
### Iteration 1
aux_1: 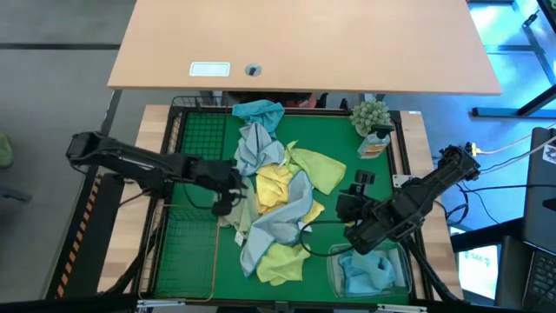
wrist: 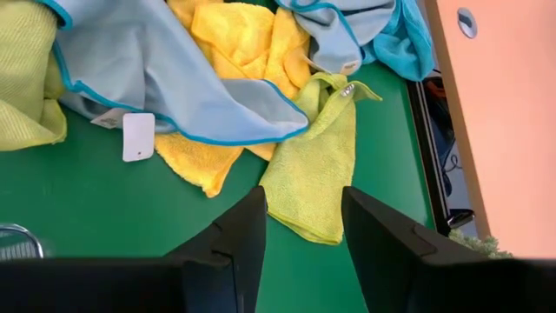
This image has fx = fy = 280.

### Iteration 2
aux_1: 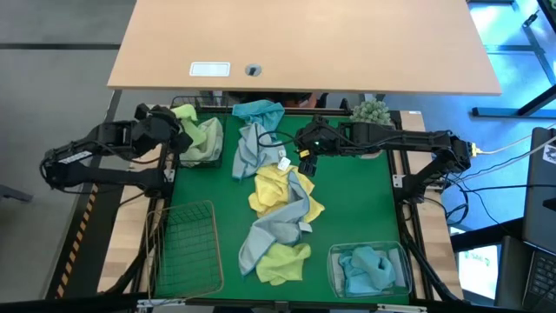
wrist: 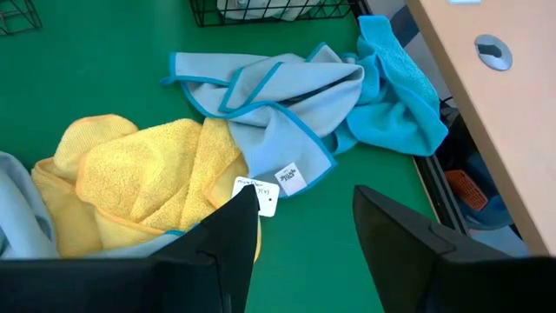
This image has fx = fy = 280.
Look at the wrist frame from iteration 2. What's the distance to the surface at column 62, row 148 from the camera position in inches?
11.0 inches
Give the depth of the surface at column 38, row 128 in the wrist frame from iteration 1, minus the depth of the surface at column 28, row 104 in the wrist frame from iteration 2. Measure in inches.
-3.5 inches
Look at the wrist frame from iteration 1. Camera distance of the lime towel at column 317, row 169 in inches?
15.8 inches
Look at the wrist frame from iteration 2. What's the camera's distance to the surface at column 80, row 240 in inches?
10.4 inches
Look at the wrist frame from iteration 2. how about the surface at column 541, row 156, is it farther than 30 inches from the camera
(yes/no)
no
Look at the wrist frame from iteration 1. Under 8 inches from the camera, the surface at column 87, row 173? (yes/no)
no
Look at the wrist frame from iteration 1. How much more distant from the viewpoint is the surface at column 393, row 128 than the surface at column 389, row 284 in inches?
17.3 inches
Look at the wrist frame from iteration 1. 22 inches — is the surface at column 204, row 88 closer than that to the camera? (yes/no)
yes
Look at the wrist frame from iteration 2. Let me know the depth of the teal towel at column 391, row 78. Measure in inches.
15.2 inches
